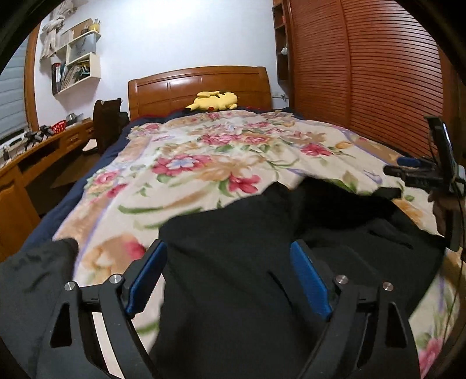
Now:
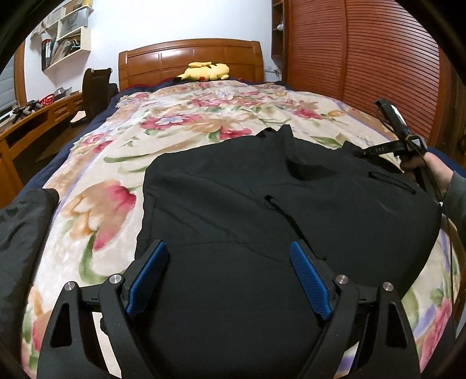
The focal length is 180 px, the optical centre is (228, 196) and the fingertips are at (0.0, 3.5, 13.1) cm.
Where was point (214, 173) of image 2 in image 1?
[222, 244]
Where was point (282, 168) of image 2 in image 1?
[286, 234]
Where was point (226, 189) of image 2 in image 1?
[234, 265]
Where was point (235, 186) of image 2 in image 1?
[241, 261]
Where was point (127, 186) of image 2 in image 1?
[143, 244]
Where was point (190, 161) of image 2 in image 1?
[199, 228]
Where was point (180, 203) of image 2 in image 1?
[194, 276]
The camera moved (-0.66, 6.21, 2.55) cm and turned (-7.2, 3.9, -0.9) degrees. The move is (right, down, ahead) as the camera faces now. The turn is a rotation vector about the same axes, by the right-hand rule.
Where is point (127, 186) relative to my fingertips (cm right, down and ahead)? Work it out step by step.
Same point in image 1: (143, 244)
Lens distortion: too large to triangulate
Estimated depth ≈ 25.7 cm
Right of the camera ≈ -16.4 cm
Down from the camera ≈ -1.7 cm
Offset = (right, down, depth) − fingertips = (-16.4, -1.7, 25.7) − (0.0, 3.5, 13.1) = (-16.4, -5.2, 12.6) cm
Would closing now pinch that exact spot? no
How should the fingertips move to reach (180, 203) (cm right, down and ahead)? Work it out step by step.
Same point in image 1: (194, 276)
Lens distortion: too large to triangulate
Estimated depth ≈ 17.3 cm
Right of the camera ≈ -4.8 cm
Down from the camera ≈ 0.7 cm
Offset = (right, down, depth) − fingertips = (-4.8, 0.7, 17.3) − (0.0, 3.5, 13.1) = (-4.8, -2.8, 4.2) cm
Would closing now pinch that exact spot? no
